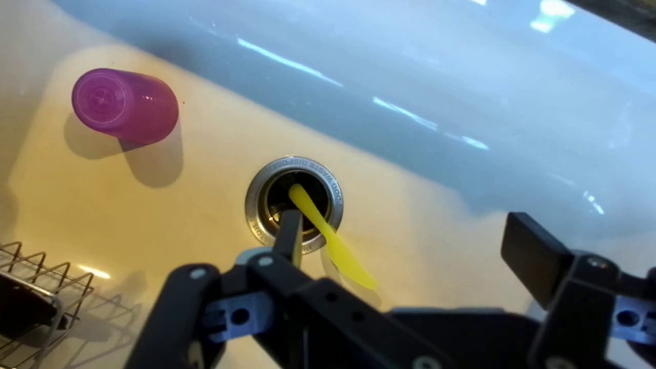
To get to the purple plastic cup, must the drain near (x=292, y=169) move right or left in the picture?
left
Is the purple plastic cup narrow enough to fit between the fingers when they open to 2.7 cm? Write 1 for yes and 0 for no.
0
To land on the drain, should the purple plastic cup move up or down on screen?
down
